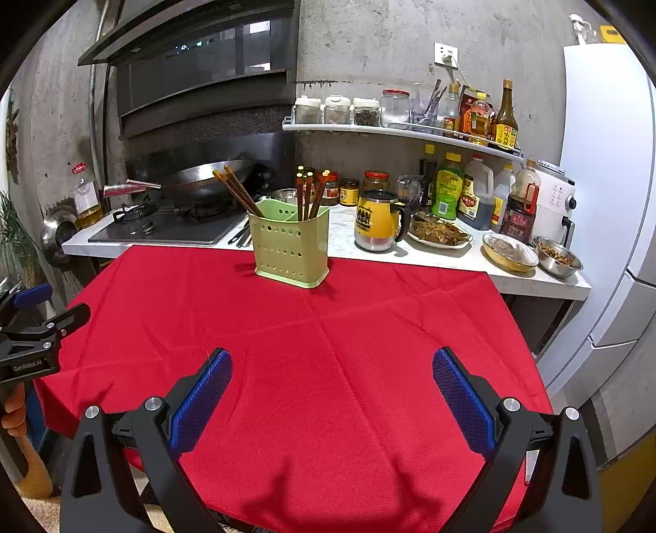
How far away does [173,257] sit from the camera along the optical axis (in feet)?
1.80

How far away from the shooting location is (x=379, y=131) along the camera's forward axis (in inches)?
25.38

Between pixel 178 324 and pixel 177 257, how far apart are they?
0.841ft

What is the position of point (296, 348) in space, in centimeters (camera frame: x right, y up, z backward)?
(-4.9, -9.8, -35.1)

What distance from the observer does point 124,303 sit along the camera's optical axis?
40.0 cm

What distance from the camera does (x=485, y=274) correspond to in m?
0.52

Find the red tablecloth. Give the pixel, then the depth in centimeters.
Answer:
(328, 349), 35.2 centimeters

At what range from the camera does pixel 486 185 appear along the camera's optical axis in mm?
705

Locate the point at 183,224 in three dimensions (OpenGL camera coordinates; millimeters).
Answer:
(-481, 182, -709)

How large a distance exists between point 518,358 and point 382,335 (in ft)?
0.79

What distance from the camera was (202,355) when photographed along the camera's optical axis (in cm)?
32.5

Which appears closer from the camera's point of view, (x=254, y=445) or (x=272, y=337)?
(x=254, y=445)

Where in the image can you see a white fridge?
[606, 204]

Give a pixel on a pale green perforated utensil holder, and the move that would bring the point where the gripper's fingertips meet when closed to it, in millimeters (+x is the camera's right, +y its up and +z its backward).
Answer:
(290, 245), offset (-72, 95, -301)

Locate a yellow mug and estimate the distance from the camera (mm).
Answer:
(375, 226), 545 mm

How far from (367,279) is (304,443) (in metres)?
0.33

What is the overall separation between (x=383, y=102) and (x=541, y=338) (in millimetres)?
1030

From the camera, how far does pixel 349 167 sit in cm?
84.8

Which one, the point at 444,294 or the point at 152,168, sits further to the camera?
the point at 152,168

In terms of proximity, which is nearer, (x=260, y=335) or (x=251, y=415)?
(x=251, y=415)

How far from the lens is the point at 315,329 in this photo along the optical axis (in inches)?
15.09
